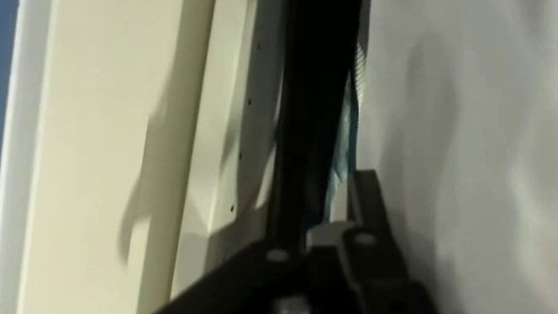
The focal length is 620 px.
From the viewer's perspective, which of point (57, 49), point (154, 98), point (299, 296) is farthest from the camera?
point (154, 98)

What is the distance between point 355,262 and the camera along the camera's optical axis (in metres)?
0.12

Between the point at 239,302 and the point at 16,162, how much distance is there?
0.543 ft

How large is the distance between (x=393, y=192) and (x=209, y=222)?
0.647 feet

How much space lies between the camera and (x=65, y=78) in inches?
9.66

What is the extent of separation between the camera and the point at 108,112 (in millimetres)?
279

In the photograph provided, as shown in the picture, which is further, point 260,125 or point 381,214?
point 260,125

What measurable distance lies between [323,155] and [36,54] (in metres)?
0.18

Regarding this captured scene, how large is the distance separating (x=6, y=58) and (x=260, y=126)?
16.2 centimetres

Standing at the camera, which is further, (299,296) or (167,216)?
(167,216)

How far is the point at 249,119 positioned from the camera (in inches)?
13.78

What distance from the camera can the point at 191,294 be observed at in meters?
0.11

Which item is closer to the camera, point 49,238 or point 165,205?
point 49,238

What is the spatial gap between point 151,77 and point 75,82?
0.191 feet

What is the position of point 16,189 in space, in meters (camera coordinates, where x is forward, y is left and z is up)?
(0.243, 0.102, -0.013)

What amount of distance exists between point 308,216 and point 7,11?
200 millimetres

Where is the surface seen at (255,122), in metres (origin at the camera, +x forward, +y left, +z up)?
(0.356, 0.013, 0.020)

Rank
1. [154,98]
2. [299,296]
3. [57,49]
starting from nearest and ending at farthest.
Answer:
[299,296] → [57,49] → [154,98]

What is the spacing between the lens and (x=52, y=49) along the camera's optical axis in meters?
0.23

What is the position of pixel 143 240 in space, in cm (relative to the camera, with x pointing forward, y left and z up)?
(33.8, 7.3, -4.5)

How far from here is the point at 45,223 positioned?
0.26m

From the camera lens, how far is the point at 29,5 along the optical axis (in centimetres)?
22.8

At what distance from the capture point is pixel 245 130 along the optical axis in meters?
0.35
